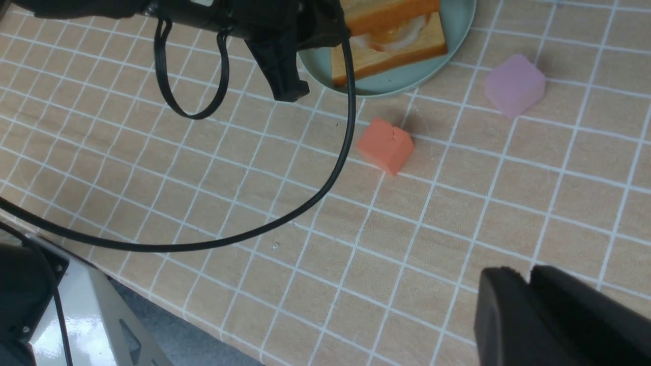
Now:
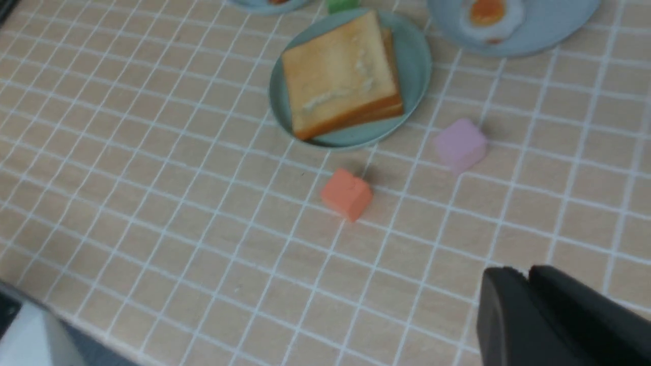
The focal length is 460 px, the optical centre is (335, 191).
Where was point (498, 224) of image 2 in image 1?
[560, 174]
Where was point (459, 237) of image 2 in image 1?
[512, 189]
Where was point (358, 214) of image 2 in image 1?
[399, 166]
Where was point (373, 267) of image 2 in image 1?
[418, 223]
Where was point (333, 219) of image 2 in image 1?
[372, 172]
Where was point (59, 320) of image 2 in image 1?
[105, 275]
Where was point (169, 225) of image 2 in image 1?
[202, 182]
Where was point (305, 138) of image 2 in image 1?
[337, 85]
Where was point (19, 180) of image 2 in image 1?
[54, 140]
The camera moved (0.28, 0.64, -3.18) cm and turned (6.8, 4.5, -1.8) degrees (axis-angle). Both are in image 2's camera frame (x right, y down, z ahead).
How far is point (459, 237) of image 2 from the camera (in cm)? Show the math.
Same point in image 1: (512, 189)
Lens distortion: small
Without the rotation = (512, 189) rotated by (-6.8, -4.5, 1.8) degrees = (472, 248)
Parallax in x = 472 - 459 = 13 px
Pixels from centre = 472 - 335 = 137 px
Depth = (focal length × move right - pixels from centre × move ahead) / parallax = (460 × 0.28 - 137 × (-3.18)) / 13 = (128.8 - (-435.66)) / 13 = 564.46 / 13 = 43.4 cm
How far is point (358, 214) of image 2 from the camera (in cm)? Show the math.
Same point in image 1: (399, 166)
Lens distortion: small
Without the rotation = (399, 166) rotated by (-6.8, -4.5, 1.8) degrees = (362, 222)
Parallax in y = 222 - 214 = 8 px, too small to triangulate
Depth by eye ≈ 47.0 cm
